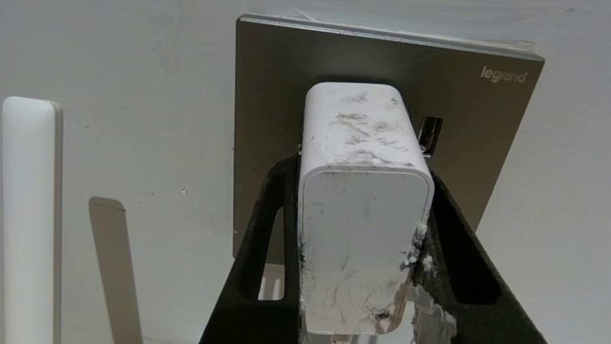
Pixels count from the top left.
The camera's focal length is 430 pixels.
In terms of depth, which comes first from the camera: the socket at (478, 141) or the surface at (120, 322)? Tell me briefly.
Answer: It looks like the socket at (478, 141) is nearer.
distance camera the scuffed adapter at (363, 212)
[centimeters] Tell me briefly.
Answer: Its depth is about 9.9 cm.
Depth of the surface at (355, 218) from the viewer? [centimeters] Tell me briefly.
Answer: Depth: 10.0 cm.
